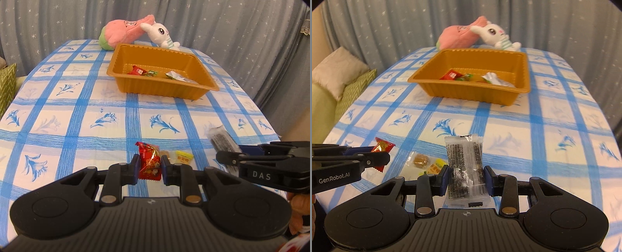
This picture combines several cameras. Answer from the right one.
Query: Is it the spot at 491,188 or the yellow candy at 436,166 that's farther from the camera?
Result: the yellow candy at 436,166
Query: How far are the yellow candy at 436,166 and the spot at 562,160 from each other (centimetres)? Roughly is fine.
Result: 21 centimetres
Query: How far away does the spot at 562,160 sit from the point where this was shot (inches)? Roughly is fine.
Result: 8 inches
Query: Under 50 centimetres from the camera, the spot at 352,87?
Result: no
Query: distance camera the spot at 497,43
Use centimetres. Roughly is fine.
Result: 44 centimetres
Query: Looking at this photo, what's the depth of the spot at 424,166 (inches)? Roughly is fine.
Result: 9 inches
